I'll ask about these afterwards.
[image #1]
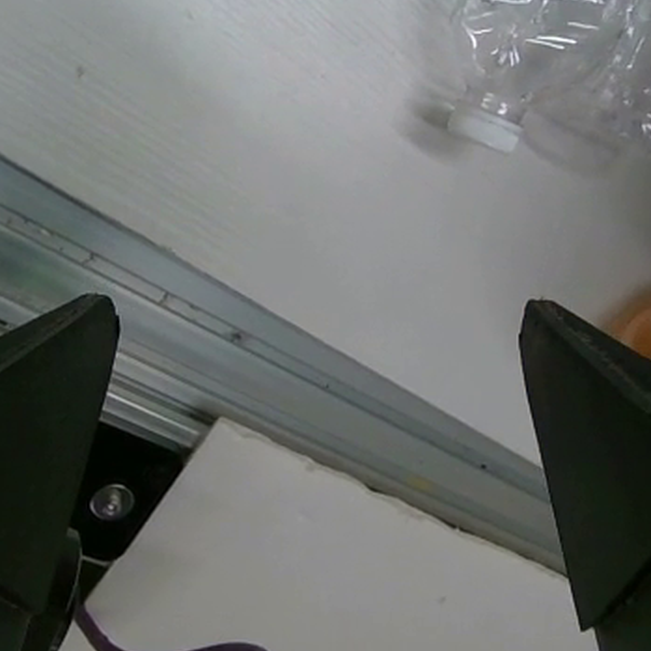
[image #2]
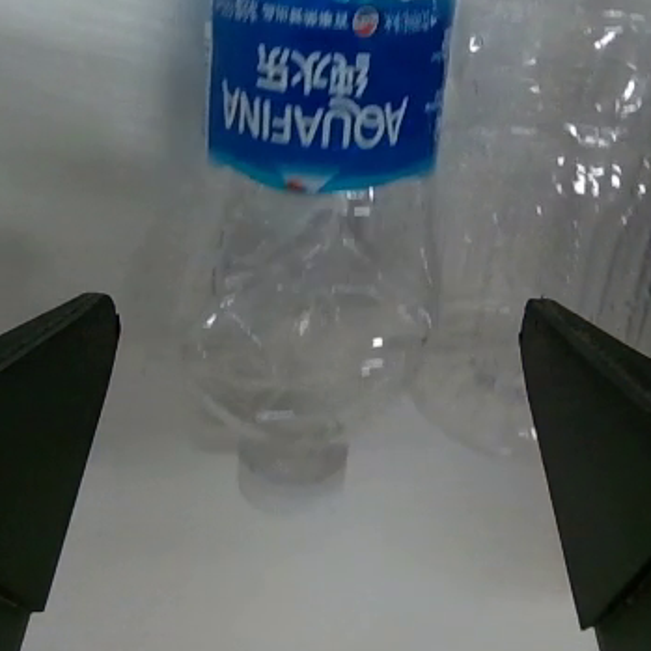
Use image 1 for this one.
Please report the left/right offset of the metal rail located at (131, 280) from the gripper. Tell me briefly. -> 0.090 meters to the left or so.
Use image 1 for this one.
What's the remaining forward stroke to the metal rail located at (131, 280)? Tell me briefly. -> Around 0.109 meters to go.
